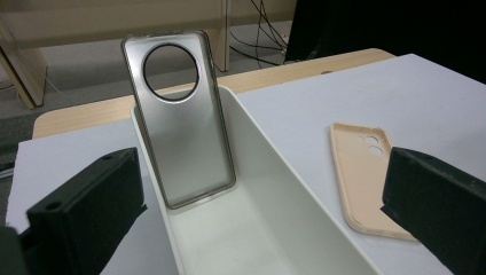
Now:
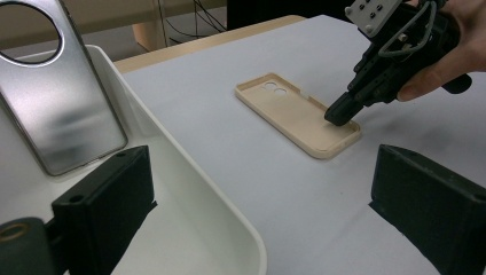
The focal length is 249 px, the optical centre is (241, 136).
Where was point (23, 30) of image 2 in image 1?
[107, 27]
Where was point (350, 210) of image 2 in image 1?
out of view
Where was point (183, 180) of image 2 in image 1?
[332, 264]
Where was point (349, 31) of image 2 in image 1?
[449, 79]
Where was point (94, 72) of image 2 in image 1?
[219, 111]
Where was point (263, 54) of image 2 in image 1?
[354, 95]
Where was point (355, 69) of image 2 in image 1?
out of view
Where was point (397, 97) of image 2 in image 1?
out of view
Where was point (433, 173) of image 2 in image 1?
on the gripper
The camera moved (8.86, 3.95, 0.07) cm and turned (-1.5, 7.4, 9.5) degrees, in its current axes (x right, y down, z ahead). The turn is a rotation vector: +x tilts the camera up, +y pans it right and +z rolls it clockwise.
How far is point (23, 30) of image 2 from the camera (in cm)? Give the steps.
Match in image 1: (107, 27)
Lens distortion: small
Without the rotation = (107, 27) rotated by (1.5, -7.4, -9.5) degrees = (41, 38)
Parallax in x = 41 - 23 = 18 px
Pixels from centre = 41 - 241 = -200 px
Depth = (focal length * move right - pixels from centre * move ahead) / parallax = (249 * 8.86 - (-200) * 0.07) / 18 = (2206.14 - (-14)) / 18 = 2220.14 / 18 = 123.3 cm
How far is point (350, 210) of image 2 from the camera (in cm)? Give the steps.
Match in image 1: out of view, so can't triangulate
Estimated depth ≈ 22.5 cm
